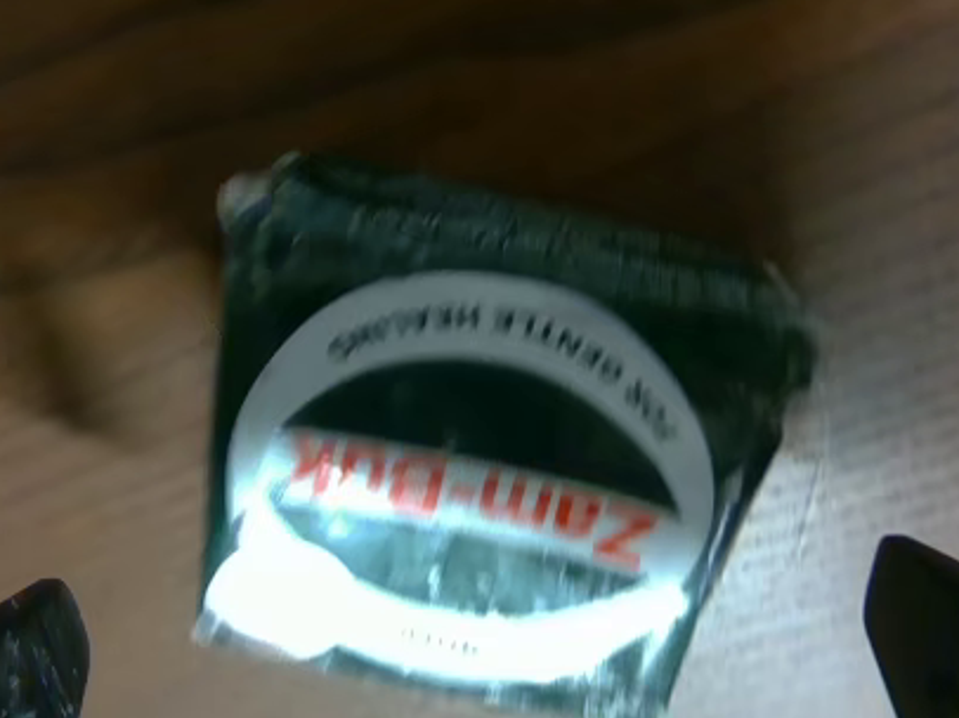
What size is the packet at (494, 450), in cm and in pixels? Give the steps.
True span ≈ 6.0 cm
Opposite edges: (217, 387), (747, 508)
Span in pixels = √((747 − 217)² + (508 − 387)²) = 544 px
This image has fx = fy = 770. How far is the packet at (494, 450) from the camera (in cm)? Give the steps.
Depth = focal length × true span / span in pixels = 770 × 6.0 / 544 = 8.5 cm
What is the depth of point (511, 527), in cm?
8.8
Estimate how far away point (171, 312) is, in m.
0.109
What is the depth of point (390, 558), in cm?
9.0
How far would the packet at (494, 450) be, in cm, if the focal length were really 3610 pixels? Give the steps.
Depth = focal length × true span / span in pixels = 3610 × 6.0 / 544 = 39.8 cm
